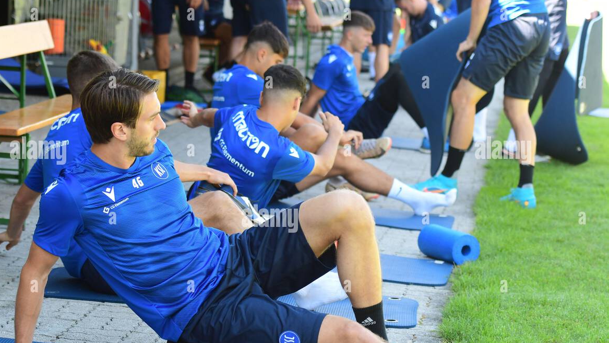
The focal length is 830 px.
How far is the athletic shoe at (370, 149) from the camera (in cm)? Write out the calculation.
Edges: (353, 151), (391, 146)
True span parallel to the image plane ≈ 32.3 cm
Span in the image = √((391 - 353)² + (151 - 146)²) = 38 px
Depth = focal length × true span / span in the image = 830 × 32.3 / 38 = 705.5 cm
